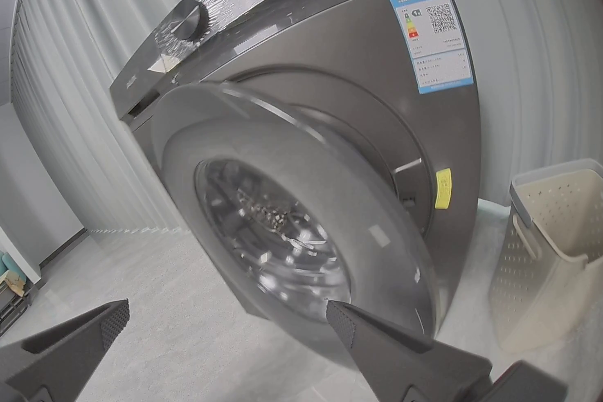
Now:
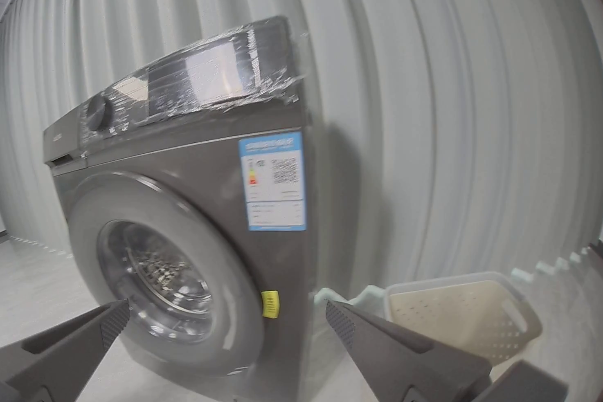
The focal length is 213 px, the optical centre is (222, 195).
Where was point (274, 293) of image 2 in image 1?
[447, 173]
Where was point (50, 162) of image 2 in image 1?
[126, 116]
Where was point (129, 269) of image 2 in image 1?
[240, 211]
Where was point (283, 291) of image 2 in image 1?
[454, 169]
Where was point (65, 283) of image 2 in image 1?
[155, 256]
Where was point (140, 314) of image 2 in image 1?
[263, 256]
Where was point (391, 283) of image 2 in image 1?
[493, 190]
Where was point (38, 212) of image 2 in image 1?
[111, 199]
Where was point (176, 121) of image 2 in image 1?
out of view
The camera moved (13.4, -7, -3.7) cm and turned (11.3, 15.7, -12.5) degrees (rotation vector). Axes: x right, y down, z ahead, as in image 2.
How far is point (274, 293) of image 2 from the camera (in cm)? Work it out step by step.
Match in image 1: (447, 173)
Lens distortion: too large to triangulate
Depth ≈ 27.6 cm
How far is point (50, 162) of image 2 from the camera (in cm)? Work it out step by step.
Match in image 1: (126, 116)
Lens distortion: too large to triangulate
Depth ≈ 43.3 cm
